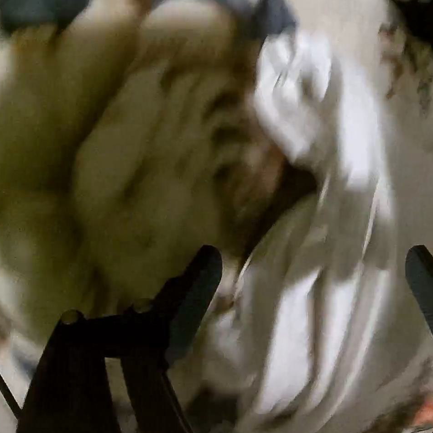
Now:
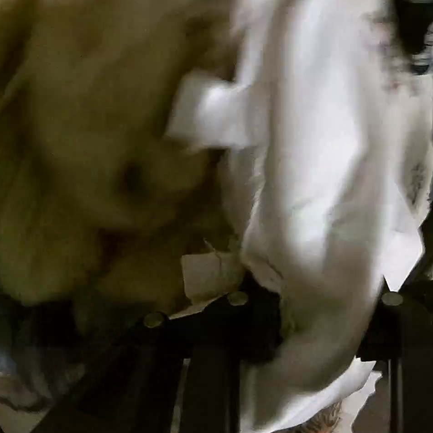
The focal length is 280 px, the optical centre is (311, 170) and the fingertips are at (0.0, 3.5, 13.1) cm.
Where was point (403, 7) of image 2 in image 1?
[410, 10]
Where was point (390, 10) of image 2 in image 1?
[396, 15]
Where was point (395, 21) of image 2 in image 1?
[404, 20]
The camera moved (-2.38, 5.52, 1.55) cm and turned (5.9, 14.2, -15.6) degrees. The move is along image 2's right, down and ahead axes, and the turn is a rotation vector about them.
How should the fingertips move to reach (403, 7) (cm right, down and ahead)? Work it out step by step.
Same point in image 1: (410, 10)
Lens distortion: too large to triangulate
Depth by eye ≈ 23.8 cm
Right of the camera ≈ 9.3 cm
Down from the camera ≈ -16.5 cm
From the fingertips = (right, down, depth) - fingertips = (9.3, -16.5, 23.8) - (0.0, 3.5, 13.1) = (9.3, -20.0, 10.7) cm
Would closing now pinch that exact spot? no
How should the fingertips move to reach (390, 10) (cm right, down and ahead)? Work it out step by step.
Same point in image 1: (396, 15)
Lens distortion: too large to triangulate
Depth by eye ≈ 24.2 cm
Right of the camera ≈ 8.0 cm
Down from the camera ≈ -16.3 cm
From the fingertips = (right, down, depth) - fingertips = (8.0, -16.3, 24.2) - (0.0, 3.5, 13.1) = (8.0, -19.8, 11.1) cm
Would closing now pinch that exact spot? no
